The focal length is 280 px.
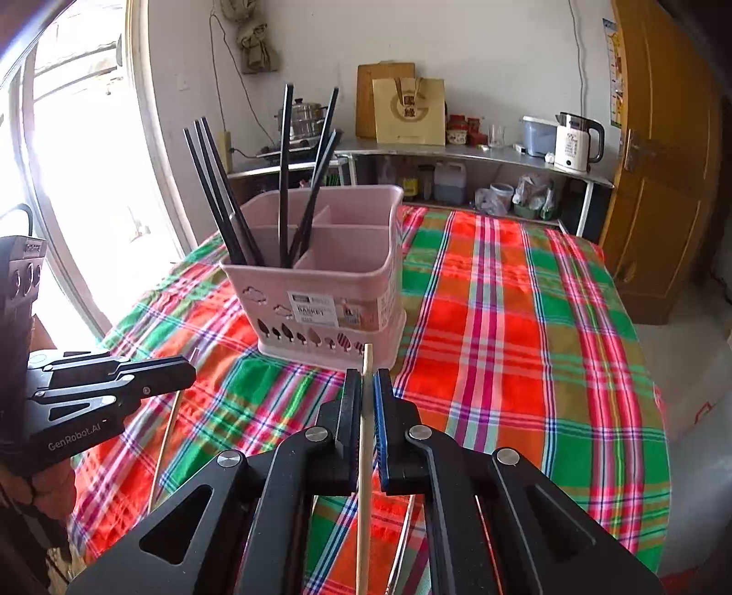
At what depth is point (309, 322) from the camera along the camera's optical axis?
232 millimetres

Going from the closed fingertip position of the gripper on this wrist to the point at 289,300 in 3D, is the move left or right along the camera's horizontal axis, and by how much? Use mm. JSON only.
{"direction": "left", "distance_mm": 60}

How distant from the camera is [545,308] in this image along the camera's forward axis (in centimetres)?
28.7

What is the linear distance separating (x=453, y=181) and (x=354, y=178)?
505 millimetres

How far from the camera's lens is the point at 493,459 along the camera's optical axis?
63 millimetres

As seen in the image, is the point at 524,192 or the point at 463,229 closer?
the point at 463,229

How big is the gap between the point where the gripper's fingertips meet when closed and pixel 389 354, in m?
0.12

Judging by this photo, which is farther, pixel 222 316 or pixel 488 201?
pixel 488 201

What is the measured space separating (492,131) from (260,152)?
1.13 metres

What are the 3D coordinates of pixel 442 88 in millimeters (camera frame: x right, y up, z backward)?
(327, 915, -880)

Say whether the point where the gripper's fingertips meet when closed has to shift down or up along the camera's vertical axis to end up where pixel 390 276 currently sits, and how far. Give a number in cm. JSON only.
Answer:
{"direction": "up", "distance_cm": 5.8}

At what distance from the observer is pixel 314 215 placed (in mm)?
262

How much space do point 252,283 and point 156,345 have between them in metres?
0.21

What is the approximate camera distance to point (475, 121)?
3.602 ft

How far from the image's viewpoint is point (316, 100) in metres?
1.28

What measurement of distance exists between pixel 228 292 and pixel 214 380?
0.502 ft

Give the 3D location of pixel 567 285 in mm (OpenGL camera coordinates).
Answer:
(282, 30, -316)

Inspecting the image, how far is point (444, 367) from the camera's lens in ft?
0.81

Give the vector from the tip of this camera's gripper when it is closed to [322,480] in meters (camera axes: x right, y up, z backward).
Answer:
(-0.012, -0.009, 0.066)

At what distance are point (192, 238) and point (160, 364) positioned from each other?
139.8 cm

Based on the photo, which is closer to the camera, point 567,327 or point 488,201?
point 567,327

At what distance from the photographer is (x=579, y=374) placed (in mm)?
211

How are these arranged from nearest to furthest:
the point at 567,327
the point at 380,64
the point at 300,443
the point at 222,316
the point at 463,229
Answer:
the point at 300,443
the point at 567,327
the point at 222,316
the point at 463,229
the point at 380,64

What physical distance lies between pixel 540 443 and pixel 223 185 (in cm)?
34.5

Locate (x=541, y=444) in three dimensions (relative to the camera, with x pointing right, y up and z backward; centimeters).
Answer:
(14.2, -10.9, -17.2)

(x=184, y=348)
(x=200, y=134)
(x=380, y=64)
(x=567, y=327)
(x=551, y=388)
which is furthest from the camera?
(x=380, y=64)

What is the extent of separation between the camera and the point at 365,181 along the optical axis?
1246 mm
